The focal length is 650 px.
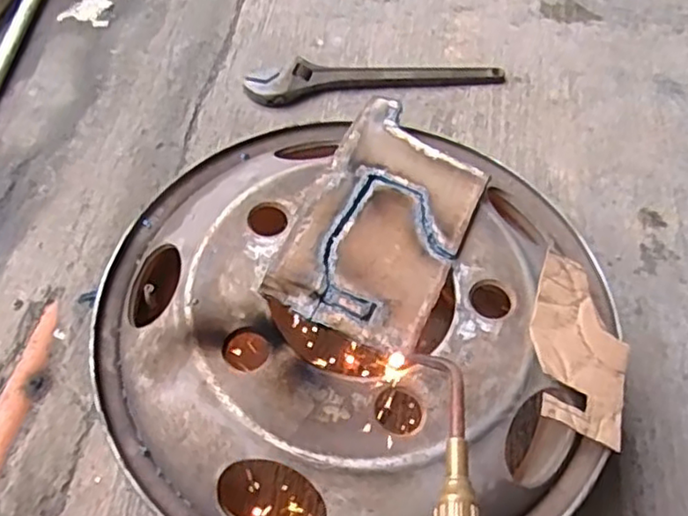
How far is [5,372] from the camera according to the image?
2.200ft

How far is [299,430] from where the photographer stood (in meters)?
0.455

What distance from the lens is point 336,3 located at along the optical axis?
3.564 feet

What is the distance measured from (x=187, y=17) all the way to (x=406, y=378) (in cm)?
75.9

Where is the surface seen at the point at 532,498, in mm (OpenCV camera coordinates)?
(139, 177, 478)

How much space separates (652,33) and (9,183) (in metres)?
1.017

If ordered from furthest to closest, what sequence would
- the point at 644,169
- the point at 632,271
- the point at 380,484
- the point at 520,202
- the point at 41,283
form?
the point at 644,169 → the point at 632,271 → the point at 41,283 → the point at 520,202 → the point at 380,484

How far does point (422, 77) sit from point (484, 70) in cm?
10.3

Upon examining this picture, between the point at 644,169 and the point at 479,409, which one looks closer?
the point at 479,409

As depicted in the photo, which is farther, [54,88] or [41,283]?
[54,88]

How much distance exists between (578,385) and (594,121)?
1.928 ft

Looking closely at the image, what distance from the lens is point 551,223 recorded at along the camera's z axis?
0.617m

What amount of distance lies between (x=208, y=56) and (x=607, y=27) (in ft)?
2.174

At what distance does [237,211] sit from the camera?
56.1 centimetres

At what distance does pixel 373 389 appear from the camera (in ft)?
1.557

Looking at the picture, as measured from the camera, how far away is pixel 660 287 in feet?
2.617

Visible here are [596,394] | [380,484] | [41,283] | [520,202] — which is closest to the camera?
[380,484]

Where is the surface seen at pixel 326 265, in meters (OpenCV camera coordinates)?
(-0.014, 0.006, 0.524)

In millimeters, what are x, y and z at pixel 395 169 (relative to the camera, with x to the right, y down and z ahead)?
(47, -79, 584)

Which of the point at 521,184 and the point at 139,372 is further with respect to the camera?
the point at 521,184

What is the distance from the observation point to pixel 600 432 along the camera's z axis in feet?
1.586

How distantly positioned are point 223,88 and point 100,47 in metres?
0.208

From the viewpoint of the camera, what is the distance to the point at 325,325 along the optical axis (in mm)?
495
